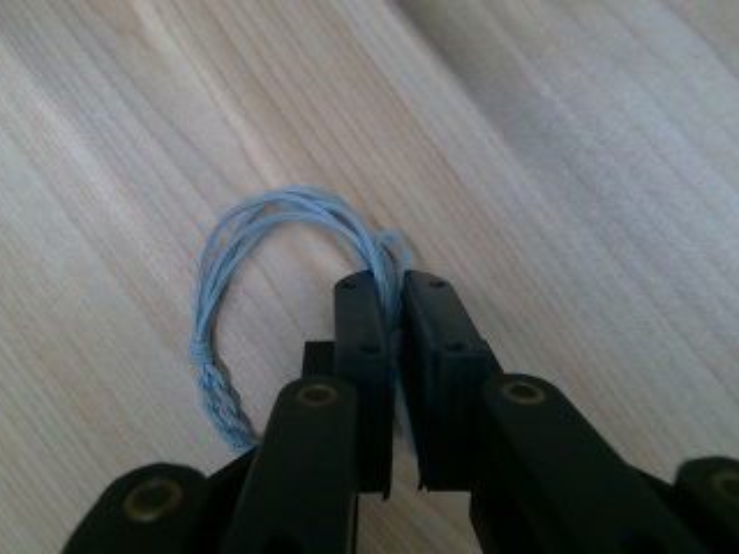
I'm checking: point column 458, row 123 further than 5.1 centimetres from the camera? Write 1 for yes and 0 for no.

1

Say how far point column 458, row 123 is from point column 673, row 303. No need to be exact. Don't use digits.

Six centimetres

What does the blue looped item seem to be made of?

Cord or string

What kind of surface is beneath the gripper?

A light wood-grain surface

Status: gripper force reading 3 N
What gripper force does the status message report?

The reported gripper force is 3 N.

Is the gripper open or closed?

Nearly closed, gripping something

